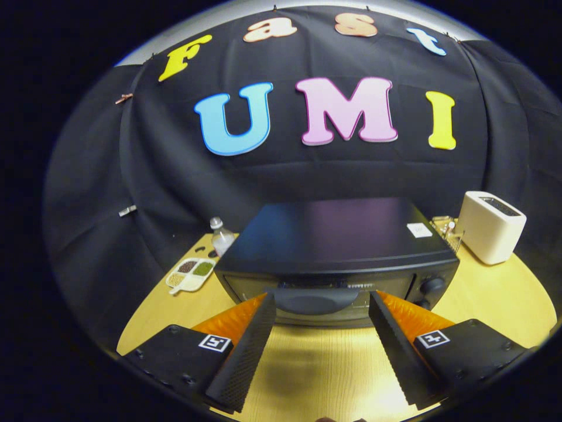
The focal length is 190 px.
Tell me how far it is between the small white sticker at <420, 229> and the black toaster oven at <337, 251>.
13.5 centimetres.
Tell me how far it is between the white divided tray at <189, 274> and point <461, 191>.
116.8 centimetres.
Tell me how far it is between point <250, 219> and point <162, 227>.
48.5 centimetres.
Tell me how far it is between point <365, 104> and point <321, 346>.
83.5 centimetres.
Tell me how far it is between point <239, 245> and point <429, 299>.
28.7 centimetres.
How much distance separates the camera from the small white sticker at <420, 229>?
22.4 centimetres.
